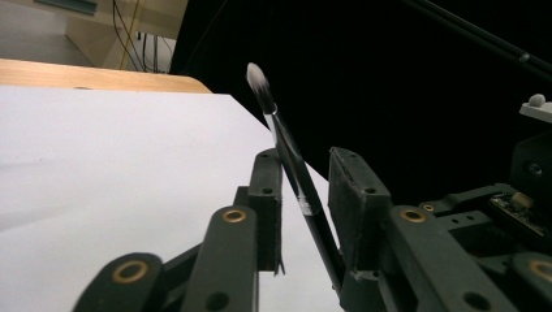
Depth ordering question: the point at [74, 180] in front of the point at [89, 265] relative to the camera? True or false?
false
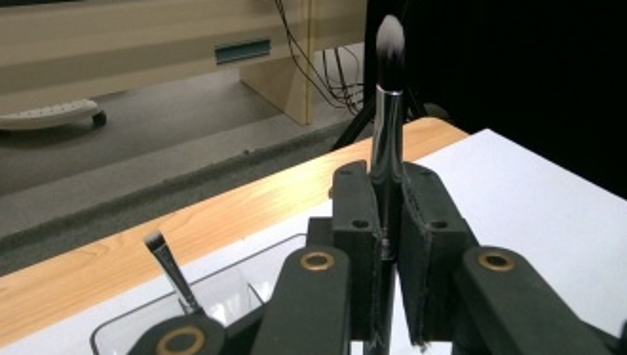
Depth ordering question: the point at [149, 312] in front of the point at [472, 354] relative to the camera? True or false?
false
